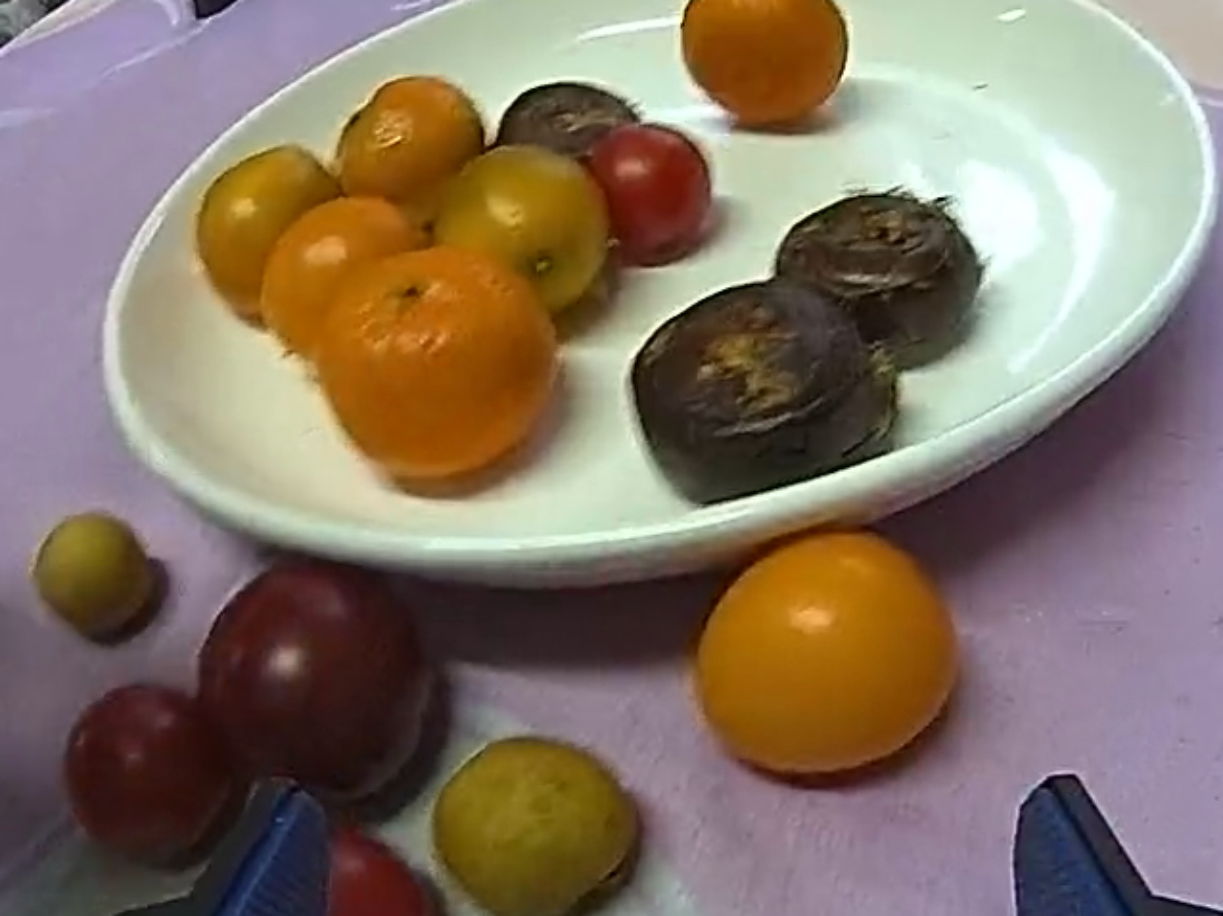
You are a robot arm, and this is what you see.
Input: If a pan meant to centre the dark red fruit at <311, 660> went the right way but far too far, which edge of the view would the dark red fruit at <311, 660> drift toward, left or right?
Output: Right.
Input: If the picture were rotated 270 degrees clockwise, would the orange fruit at <823, 669> appear above or below the dark red fruit at <311, 660>?
Output: Above.
Input: Imagine walking toward the camera from a point far beyond both objects along its line of sight. Which would you reach first, the small red tomato at <652, 175> or the orange fruit at <823, 669>?
Output: The small red tomato.
Input: Could the gripper sweep through the whole left half of the photo and hit the orange fruit at <823, 669>?
Output: No.
